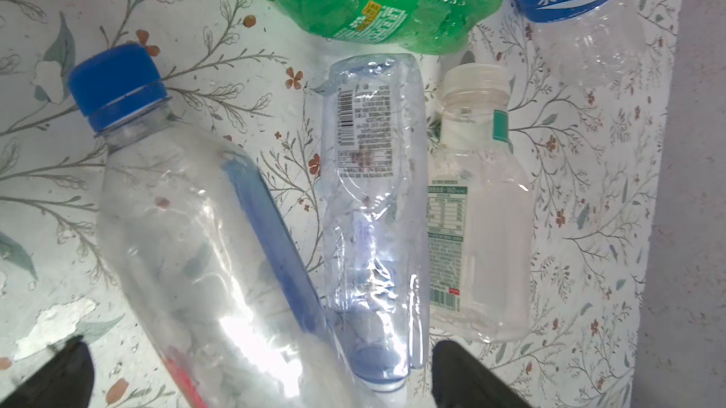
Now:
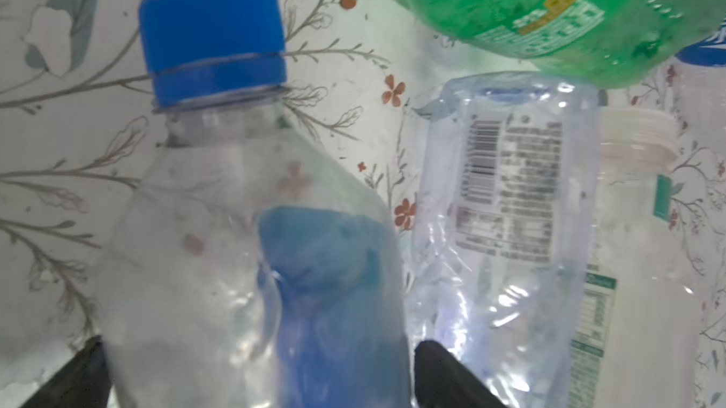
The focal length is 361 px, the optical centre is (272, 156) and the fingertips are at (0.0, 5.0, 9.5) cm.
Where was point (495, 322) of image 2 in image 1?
[368, 220]
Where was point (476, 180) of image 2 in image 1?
[344, 131]
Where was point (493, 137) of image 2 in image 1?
[349, 101]
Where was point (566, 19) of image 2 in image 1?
[382, 18]
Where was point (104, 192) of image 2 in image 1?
[97, 175]
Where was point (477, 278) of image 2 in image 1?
[352, 194]
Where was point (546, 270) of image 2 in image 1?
[392, 181]
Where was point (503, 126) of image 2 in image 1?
[354, 92]
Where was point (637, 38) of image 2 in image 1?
[441, 21]
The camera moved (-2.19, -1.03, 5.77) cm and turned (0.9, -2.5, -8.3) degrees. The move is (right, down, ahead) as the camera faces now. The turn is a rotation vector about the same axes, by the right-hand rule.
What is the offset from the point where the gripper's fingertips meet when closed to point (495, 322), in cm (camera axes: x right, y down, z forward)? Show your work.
Same point in image 1: (368, 220)
Lens distortion: small
Corrected for the turn = (368, 220) rotated by (-0.9, 2.5, 8.3) degrees = (374, 241)
Shift in x = 374 - 495 = -121 px
Pixels from centre = 374 - 272 = 102 px
Depth = (focal length * move right - pixels from centre * move ahead) / shift = (361 * (-2.19) - 102 * 5.77) / (-121) = (-790.59 - 588.54) / (-121) = -1379.13 / (-121) = 11.4 cm
Right of the camera: about 7.1 cm
Down from the camera: about 4.9 cm
From the fingertips = (right, down, depth) - fingertips = (7.1, 4.9, 11.4) - (0.0, 5.0, 9.5) = (7.1, -0.1, 1.9) cm
If I closed now, would that point be between the fingertips? no
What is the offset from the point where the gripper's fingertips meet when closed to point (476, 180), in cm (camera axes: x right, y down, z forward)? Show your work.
Same point in image 1: (344, 131)
Lens distortion: small
Corrected for the turn = (344, 131) rotated by (-0.9, 2.5, 8.3) degrees = (363, 148)
Shift in x = 363 - 476 = -113 px
Pixels from centre = 363 - 272 = 91 px
Depth = (focal length * move right - pixels from centre * move ahead) / shift = (361 * (-2.19) - 91 * 5.77) / (-113) = (-790.59 - 525.07) / (-113) = -1315.66 / (-113) = 11.6 cm
Right of the camera = (x - centre x) * depth / focal length = (476 - 272) * 11.6 / 361 = 6.6 cm
Down from the camera = (y - centre y) * depth / focal length = (180 - 156) * 11.6 / 361 = 0.8 cm
From the fingertips = (right, down, depth) - fingertips = (6.6, 0.8, 11.6) - (0.0, 5.0, 9.5) = (6.6, -4.2, 2.1) cm
If I closed now, would that point be between the fingertips? no
